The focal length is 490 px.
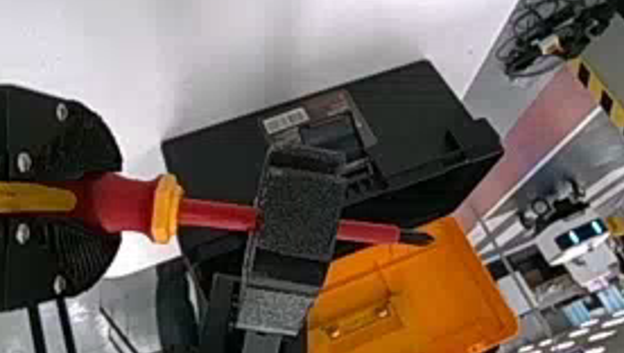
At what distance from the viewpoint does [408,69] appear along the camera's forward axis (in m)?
0.59

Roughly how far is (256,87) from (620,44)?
7.958 ft

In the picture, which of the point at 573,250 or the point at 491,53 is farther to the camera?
the point at 573,250

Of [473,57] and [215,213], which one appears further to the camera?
[473,57]

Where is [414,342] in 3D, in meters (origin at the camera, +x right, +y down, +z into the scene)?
(0.130, 0.213, 0.630)

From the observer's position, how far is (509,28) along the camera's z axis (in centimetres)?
214.7

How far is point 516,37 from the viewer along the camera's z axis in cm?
222.1

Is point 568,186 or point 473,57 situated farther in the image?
point 568,186

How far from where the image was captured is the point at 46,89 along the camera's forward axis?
0.39m

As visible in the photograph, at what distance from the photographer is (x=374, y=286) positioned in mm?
665

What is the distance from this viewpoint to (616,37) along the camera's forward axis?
238.5cm

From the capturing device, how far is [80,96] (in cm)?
41.3

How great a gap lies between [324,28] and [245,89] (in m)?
0.10

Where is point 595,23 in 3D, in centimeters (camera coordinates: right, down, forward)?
(126.0, -68.0, 230.9)

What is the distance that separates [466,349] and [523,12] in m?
1.83

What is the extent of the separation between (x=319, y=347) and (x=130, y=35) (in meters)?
0.43

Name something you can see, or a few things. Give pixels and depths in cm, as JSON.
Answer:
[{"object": "black toolbox", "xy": [236, 155], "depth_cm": 51.1}]

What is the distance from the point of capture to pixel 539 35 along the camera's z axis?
2.27m
